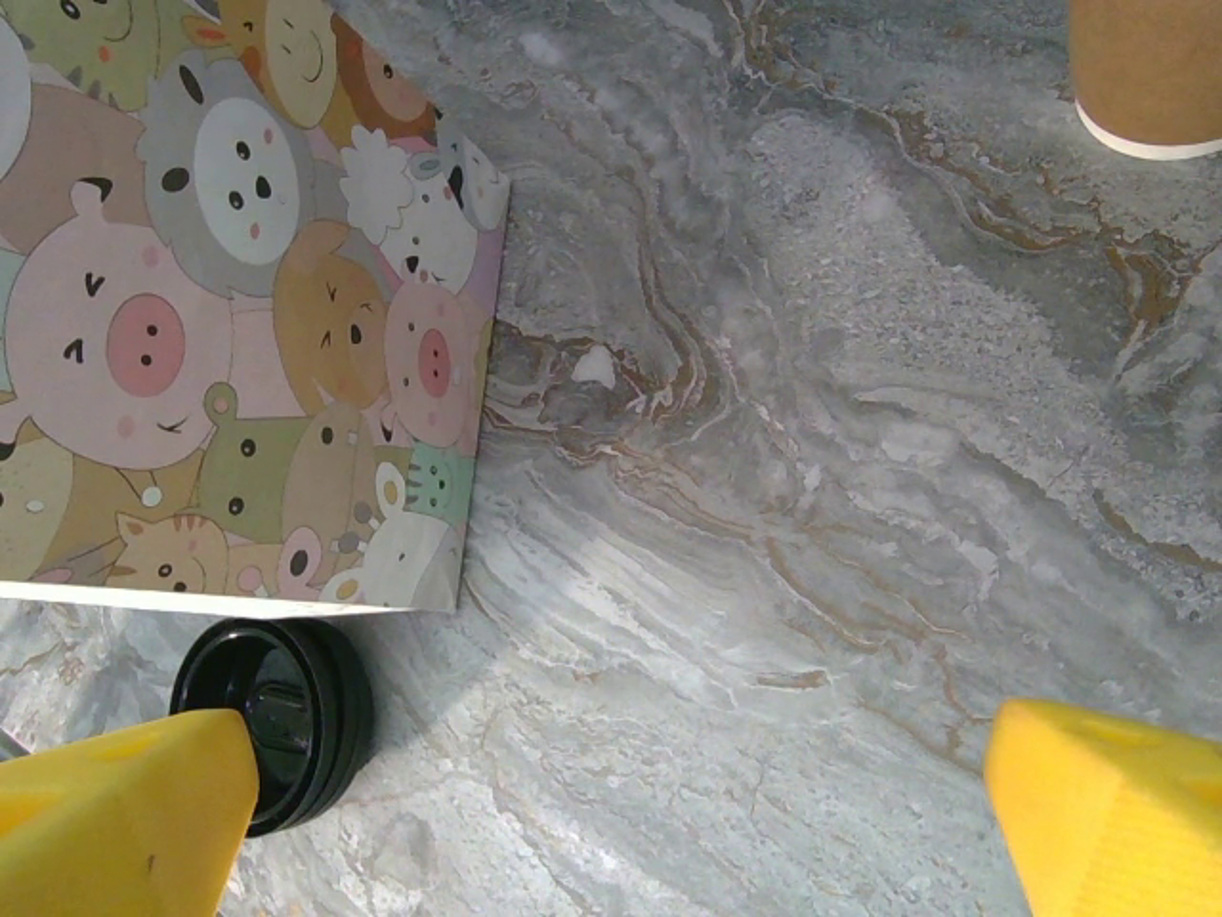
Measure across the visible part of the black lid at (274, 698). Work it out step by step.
True size ≈ 8.9 cm
Edge pixels: (225, 620), (337, 798)
Apparent size = √((337 - 225)² + (798 - 620)²) = 210 px
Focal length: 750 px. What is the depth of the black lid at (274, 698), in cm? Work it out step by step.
Distance = focal length · true size / apparent size = 750 · 8.9 / 210 = 31.8 cm
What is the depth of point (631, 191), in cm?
33.2
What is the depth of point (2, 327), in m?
0.166
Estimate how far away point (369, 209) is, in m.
0.267
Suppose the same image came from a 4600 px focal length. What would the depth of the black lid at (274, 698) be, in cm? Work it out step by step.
Distance = focal length · true size / apparent size = 4600 · 8.9 / 210 = 195.0 cm
